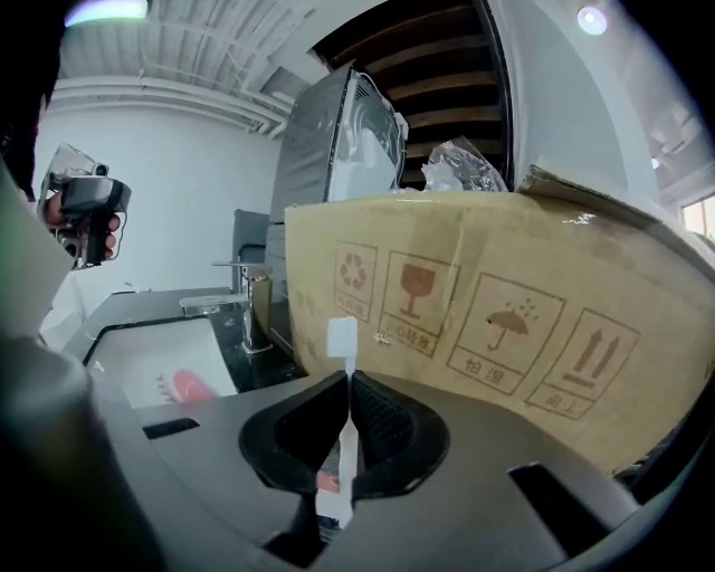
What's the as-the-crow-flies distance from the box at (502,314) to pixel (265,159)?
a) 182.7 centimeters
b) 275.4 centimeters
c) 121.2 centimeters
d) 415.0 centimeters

b

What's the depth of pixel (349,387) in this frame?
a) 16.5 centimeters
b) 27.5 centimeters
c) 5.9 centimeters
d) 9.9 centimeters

d

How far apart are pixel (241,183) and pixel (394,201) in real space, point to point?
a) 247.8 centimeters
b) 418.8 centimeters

a

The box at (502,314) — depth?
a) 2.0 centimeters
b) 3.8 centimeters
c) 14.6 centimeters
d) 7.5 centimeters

d

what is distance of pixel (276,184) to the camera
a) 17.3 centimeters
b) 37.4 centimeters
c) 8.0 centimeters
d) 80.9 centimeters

d

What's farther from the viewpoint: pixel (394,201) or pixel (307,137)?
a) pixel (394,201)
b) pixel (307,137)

b

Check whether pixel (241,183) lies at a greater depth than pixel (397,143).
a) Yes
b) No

a

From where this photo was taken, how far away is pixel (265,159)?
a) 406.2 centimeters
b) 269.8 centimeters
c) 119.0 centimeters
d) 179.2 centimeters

d

